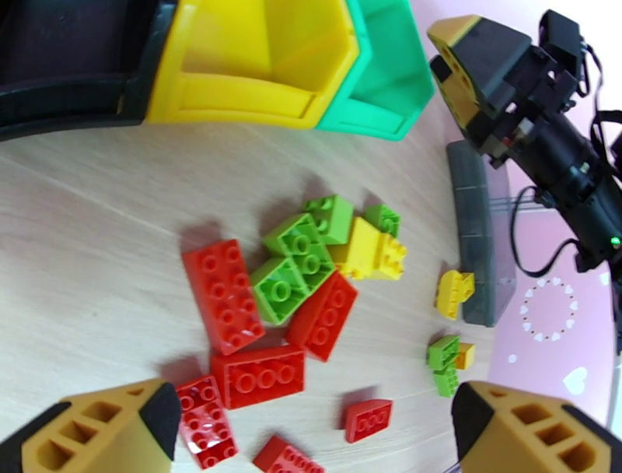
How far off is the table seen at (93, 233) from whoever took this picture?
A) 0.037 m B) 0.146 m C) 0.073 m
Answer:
B
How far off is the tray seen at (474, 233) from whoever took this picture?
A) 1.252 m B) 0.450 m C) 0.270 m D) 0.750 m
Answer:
B
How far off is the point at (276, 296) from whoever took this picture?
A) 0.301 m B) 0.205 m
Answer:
B
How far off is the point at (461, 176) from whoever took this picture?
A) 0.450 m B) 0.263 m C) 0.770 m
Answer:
A
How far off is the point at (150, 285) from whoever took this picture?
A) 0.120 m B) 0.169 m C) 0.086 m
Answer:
B
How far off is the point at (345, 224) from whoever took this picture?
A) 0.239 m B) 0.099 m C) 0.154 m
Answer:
A
